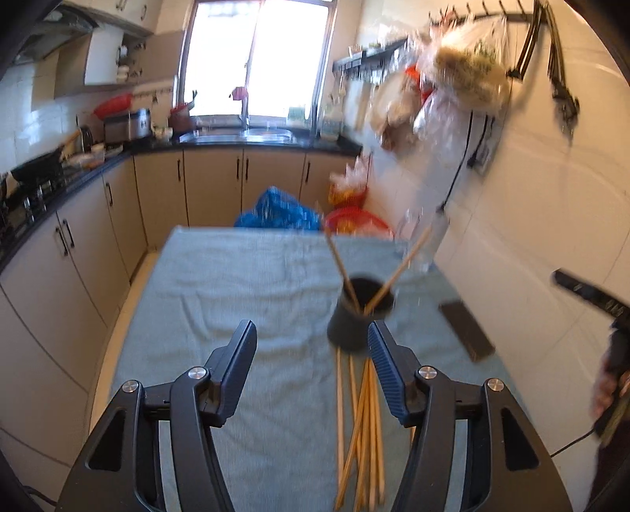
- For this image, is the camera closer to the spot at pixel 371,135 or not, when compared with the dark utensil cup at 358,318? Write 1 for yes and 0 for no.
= 0
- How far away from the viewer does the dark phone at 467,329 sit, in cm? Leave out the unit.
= 43.1
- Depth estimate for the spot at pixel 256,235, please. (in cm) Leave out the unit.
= 59.1
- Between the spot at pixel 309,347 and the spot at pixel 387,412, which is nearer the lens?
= spot at pixel 387,412
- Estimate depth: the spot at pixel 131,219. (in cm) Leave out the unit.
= 119.8
